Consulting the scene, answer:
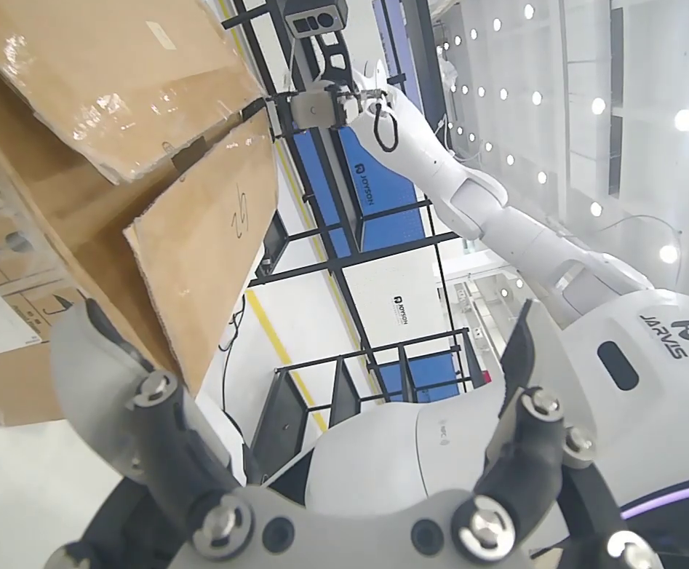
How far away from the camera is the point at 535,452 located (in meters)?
0.06

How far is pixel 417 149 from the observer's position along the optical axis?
1.708 feet

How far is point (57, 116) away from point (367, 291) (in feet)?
11.70

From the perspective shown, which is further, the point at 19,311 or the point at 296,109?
the point at 296,109

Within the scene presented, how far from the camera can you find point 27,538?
0.23 metres

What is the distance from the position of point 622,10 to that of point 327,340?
16.440 ft

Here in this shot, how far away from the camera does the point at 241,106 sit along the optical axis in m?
0.31

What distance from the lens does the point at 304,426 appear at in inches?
79.86

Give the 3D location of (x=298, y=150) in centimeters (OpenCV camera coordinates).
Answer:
(-40.5, -117.9, 309.2)

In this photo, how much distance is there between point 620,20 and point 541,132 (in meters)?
1.69

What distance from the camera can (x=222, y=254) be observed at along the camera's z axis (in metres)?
0.27

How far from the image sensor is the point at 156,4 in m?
0.24

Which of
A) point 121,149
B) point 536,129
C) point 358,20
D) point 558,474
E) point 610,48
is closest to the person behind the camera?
point 558,474

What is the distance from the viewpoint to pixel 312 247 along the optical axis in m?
3.30

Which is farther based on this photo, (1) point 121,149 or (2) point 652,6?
(2) point 652,6

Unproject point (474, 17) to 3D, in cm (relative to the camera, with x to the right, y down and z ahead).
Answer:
(217.1, -448.1, 564.4)

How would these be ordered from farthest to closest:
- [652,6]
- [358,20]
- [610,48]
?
1. [610,48]
2. [652,6]
3. [358,20]

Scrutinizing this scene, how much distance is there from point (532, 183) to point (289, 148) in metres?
4.42

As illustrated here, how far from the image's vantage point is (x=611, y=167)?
4.45m

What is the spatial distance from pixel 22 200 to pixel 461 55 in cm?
713.9

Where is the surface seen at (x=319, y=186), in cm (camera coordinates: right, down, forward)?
(-23.4, -90.0, 322.5)

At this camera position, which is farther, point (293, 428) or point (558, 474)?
point (293, 428)

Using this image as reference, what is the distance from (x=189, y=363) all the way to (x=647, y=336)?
44.1cm
